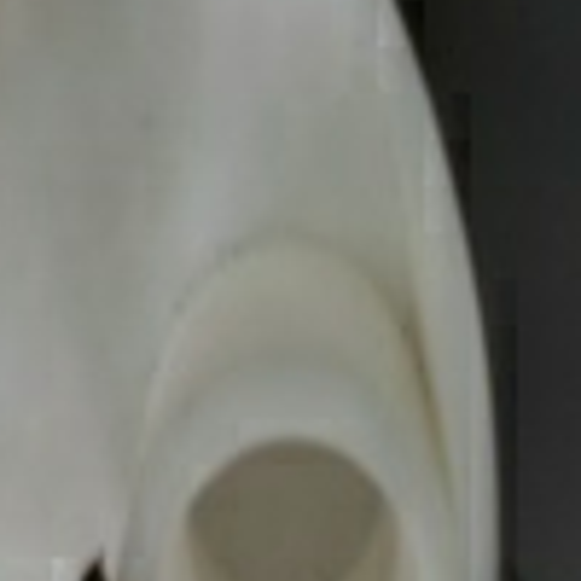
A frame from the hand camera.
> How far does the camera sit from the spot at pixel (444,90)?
5.5 in
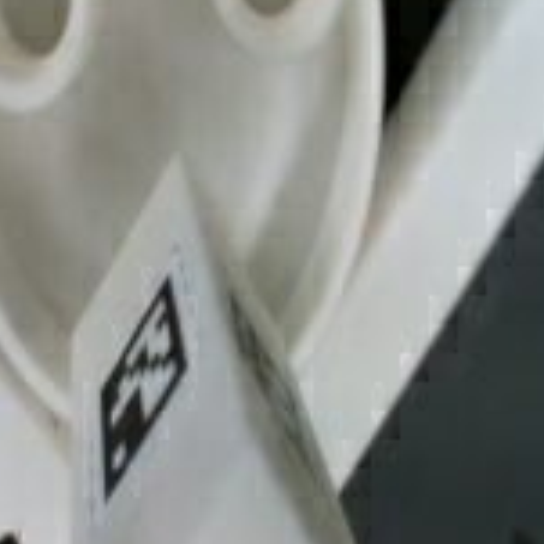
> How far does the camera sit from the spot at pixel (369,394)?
5.7 in
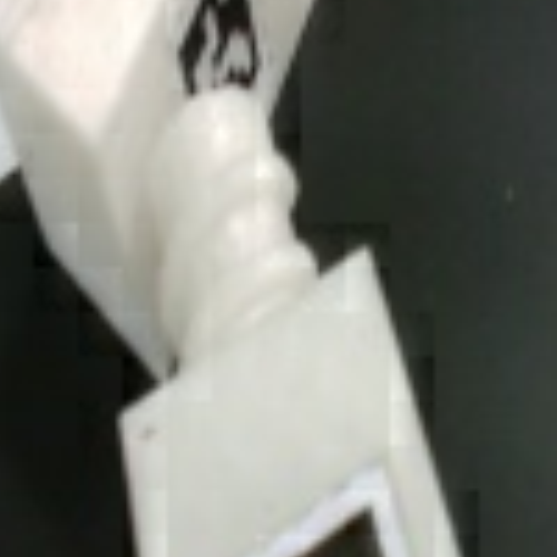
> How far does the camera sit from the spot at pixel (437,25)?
7.1 in
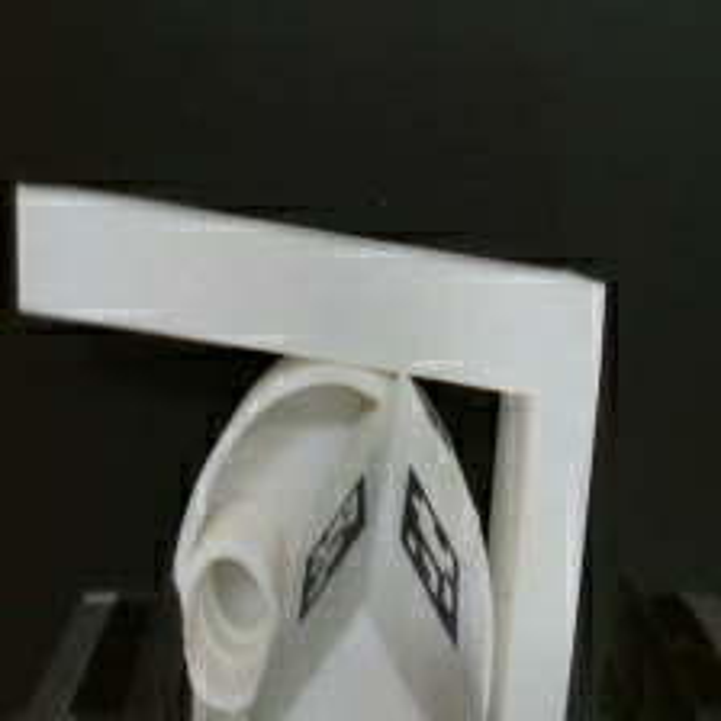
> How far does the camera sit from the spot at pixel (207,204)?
6.8 in
